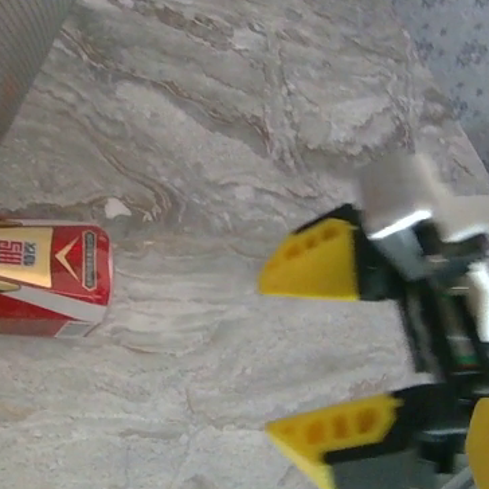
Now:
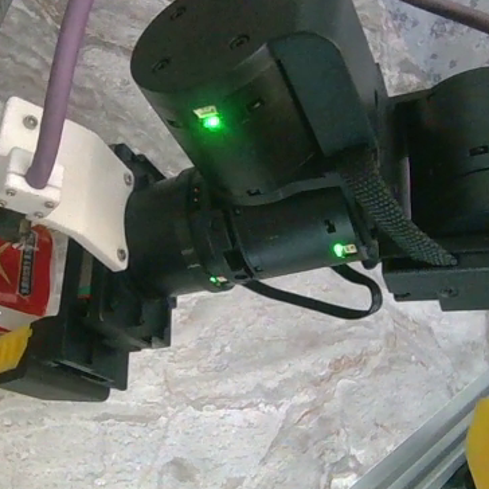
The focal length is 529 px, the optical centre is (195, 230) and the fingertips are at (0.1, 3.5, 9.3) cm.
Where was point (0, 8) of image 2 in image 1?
[45, 50]
